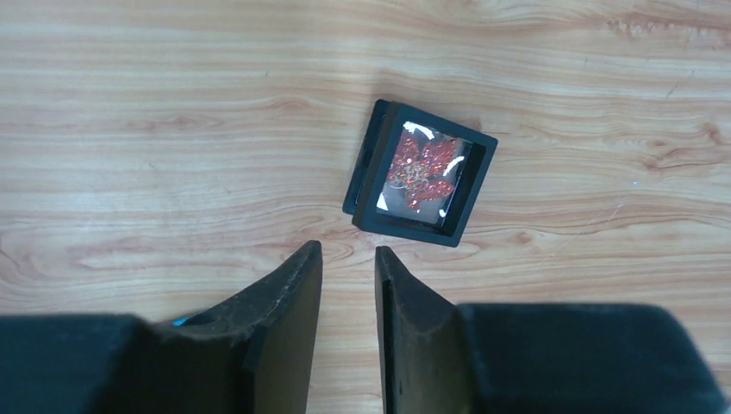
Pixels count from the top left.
(1) Before I do anything, I need to know how wide the black box is.
[A] 45 millimeters
[B] 27 millimeters
[C] 74 millimeters
[D] 16 millimeters
Solution: C
(2) Estimate the camera's range to the black box.
[A] 2172 millimeters
[B] 216 millimeters
[C] 1006 millimeters
[D] 466 millimeters
Solution: B
